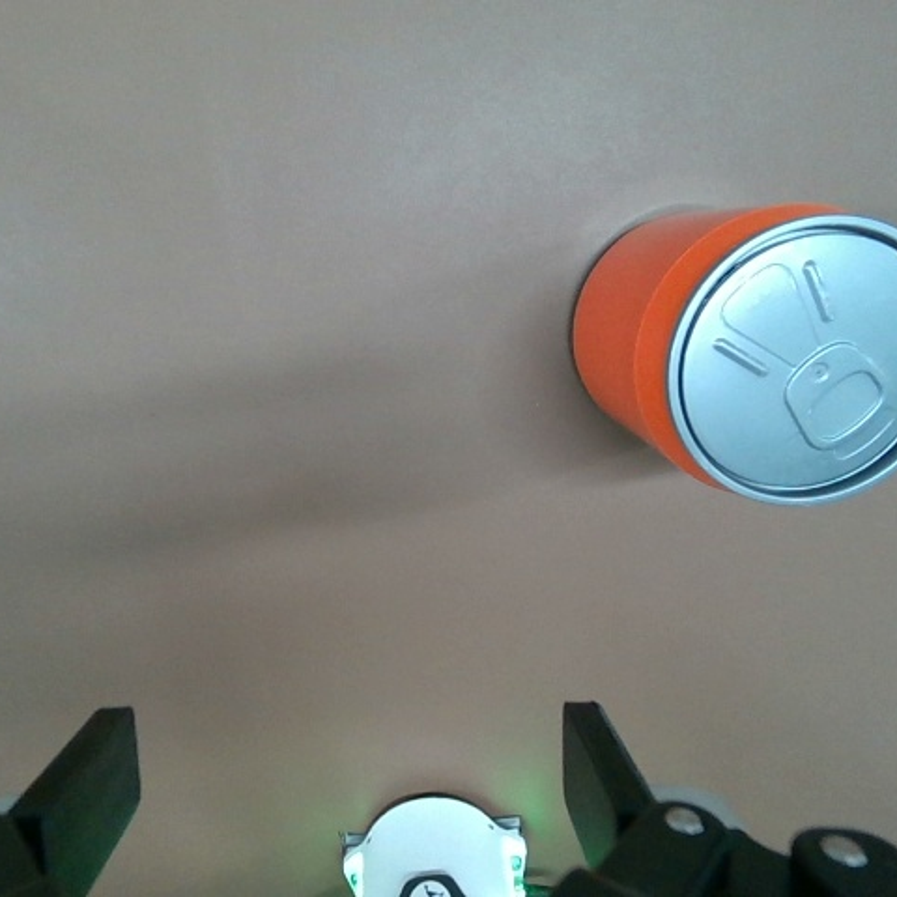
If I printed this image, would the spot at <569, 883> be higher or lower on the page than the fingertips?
Lower
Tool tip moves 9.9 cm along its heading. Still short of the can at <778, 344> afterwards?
Yes
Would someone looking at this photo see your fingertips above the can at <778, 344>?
No
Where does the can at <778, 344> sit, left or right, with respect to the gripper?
right
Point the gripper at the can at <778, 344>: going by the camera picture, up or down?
up
